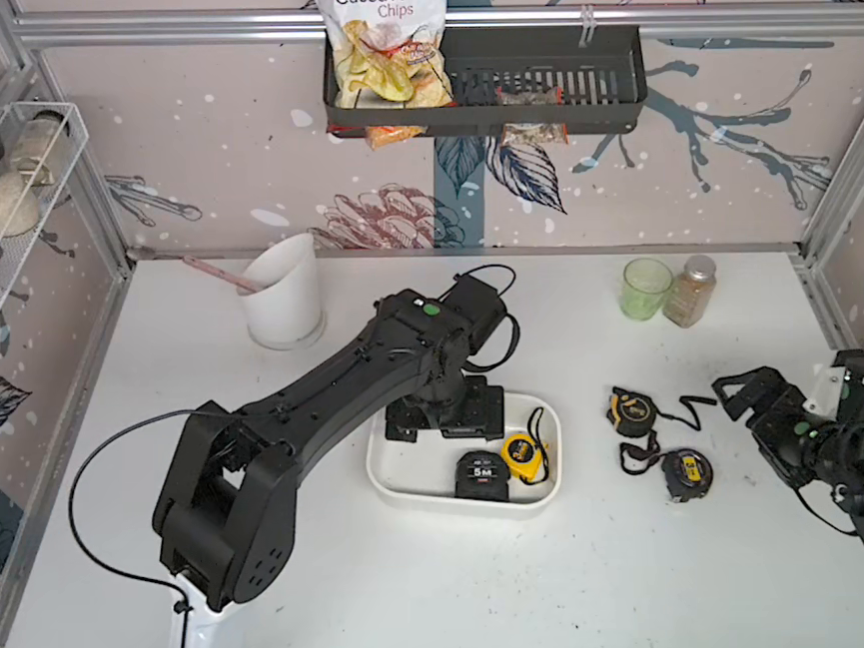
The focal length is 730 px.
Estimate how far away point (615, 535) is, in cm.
91.4
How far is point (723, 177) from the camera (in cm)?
120.3
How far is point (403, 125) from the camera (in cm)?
91.5
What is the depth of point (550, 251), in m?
1.260
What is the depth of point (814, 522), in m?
0.699
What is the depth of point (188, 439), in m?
0.529
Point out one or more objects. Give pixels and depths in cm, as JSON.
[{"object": "white pitcher", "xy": [287, 313], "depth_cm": 104.4}]
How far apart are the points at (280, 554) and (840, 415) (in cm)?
51.5
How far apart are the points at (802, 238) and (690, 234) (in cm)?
19.2
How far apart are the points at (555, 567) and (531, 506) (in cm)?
8.6
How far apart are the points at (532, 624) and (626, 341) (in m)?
0.464
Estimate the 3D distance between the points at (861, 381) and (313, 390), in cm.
47.1
